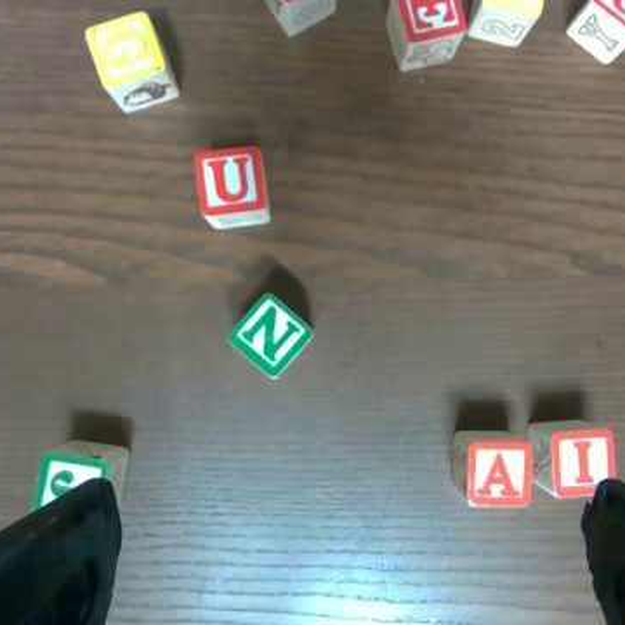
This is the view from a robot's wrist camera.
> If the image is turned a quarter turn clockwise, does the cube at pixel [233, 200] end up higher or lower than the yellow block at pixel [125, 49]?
lower
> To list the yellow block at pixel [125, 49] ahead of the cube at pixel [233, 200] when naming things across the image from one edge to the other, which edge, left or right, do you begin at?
left
